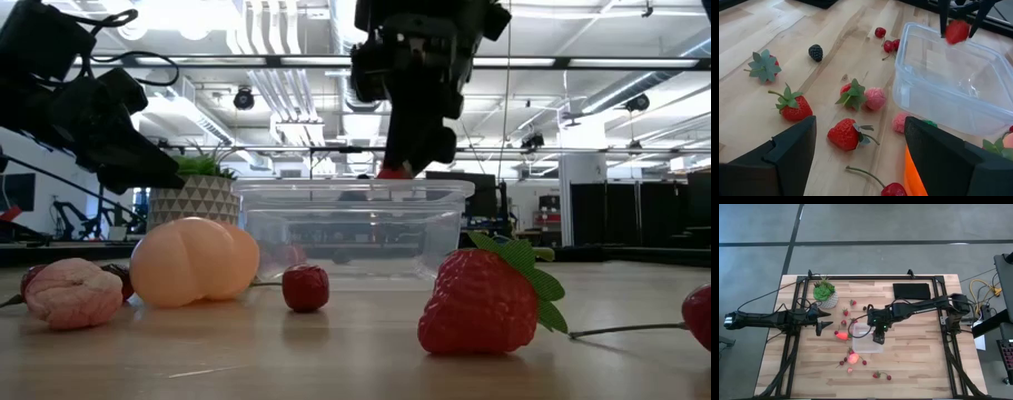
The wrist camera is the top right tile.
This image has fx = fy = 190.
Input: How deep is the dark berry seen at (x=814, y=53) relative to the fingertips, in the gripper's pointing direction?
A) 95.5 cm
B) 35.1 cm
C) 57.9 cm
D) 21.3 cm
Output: D
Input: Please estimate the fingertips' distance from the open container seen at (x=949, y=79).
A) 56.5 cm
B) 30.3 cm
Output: B
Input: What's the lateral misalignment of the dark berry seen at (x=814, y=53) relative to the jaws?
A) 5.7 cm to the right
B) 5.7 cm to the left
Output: B
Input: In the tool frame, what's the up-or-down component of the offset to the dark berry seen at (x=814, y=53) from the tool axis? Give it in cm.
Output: 0.5 cm up.
